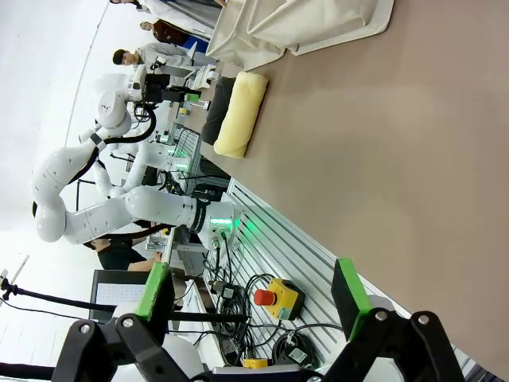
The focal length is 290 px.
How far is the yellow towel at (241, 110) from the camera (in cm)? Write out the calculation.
Actual size ≈ 20.6 cm
Edges: (227, 155), (254, 73)
Size in the image = √((254 − 227)² + (155 − 73)²) = 86 px
Depth = focal length × actual size ÷ size in the image = 290 × 20.6 ÷ 86 = 69.5 cm
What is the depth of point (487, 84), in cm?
20.5
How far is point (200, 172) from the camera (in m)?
2.001
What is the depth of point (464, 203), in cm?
22.3
